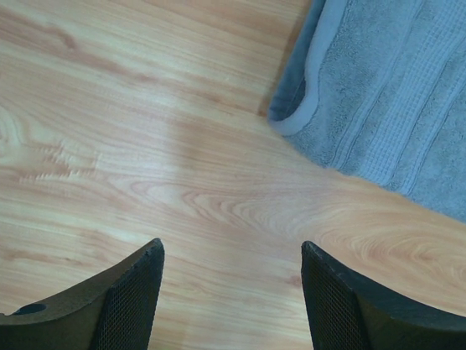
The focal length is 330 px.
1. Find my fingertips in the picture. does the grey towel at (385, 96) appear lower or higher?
higher
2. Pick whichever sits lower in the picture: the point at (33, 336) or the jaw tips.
the point at (33, 336)
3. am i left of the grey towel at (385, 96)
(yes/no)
yes
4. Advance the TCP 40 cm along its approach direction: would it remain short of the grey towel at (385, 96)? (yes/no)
no
